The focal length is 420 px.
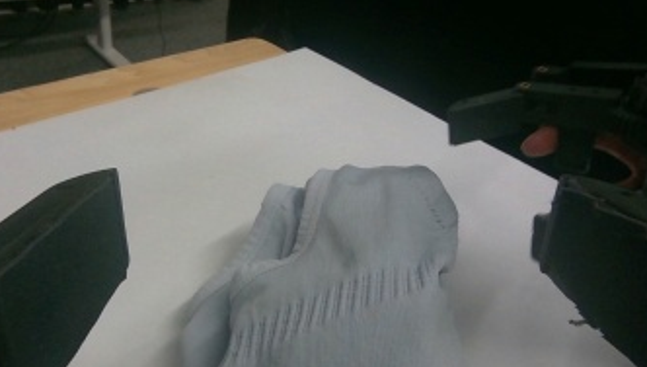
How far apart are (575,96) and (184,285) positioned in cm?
25.4

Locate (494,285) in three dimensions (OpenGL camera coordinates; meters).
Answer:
(0.134, -0.081, -0.345)

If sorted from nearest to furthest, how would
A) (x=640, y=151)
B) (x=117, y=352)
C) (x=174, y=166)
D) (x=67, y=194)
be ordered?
(x=67, y=194) → (x=640, y=151) → (x=117, y=352) → (x=174, y=166)

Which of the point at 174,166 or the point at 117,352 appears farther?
the point at 174,166

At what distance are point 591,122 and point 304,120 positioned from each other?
11.60 inches

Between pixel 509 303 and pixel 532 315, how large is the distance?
1.8 centimetres

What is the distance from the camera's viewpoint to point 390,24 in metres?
1.050

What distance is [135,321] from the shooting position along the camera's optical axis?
9.84 inches

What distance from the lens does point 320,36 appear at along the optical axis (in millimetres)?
1278

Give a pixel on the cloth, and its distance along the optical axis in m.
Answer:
[349, 326], 0.182 m

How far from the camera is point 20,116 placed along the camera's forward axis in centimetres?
39.6

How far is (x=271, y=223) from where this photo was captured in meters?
0.266

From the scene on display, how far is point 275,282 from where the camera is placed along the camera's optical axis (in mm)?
207

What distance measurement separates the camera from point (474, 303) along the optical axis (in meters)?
0.326

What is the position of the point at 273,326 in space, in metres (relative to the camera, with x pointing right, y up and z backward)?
(-0.023, -0.065, -0.192)

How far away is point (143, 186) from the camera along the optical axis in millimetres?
337

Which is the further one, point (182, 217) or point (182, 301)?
point (182, 217)

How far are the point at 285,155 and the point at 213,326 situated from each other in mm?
215
